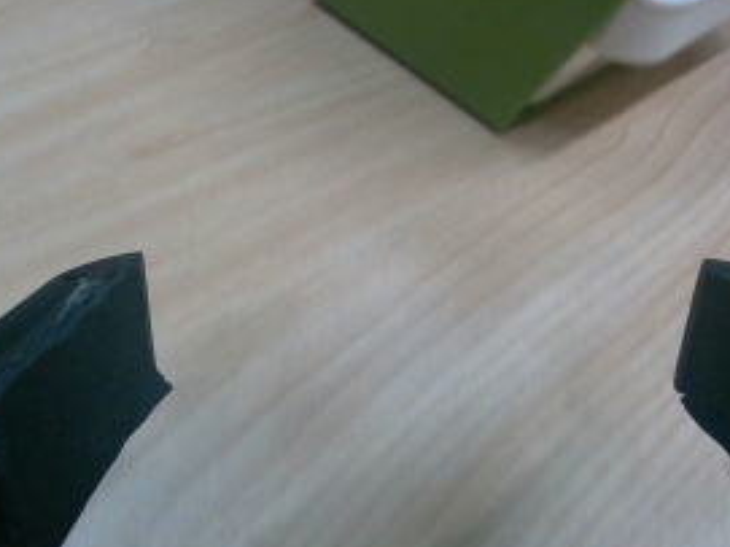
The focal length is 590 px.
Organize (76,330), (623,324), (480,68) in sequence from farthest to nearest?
1. (480,68)
2. (623,324)
3. (76,330)

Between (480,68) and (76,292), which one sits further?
(480,68)

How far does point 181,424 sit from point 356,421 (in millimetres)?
43

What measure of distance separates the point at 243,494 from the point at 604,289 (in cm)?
11.4

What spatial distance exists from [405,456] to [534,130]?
0.432 feet

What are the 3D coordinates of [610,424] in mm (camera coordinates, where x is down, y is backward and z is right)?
(37, -146, 61)

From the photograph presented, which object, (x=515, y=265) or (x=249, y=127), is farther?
(x=249, y=127)

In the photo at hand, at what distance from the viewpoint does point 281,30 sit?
0.248 meters

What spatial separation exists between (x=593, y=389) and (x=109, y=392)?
0.391ft

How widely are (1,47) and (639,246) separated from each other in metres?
0.256

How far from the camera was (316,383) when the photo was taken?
0.492 feet

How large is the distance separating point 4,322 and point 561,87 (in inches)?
8.46

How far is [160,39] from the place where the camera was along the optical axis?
0.242 metres

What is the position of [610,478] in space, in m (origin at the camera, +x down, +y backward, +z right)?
(0.048, -0.138, 0.058)

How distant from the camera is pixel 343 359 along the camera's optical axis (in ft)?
0.506

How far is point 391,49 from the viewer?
23.3cm

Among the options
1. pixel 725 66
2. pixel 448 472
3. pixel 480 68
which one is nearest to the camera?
pixel 448 472

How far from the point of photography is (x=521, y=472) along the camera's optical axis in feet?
0.453

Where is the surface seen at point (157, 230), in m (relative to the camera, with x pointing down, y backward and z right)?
(-0.013, -0.179, -0.064)

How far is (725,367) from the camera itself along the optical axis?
76 mm

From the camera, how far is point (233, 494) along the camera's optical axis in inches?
5.23

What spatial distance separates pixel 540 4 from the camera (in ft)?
0.545
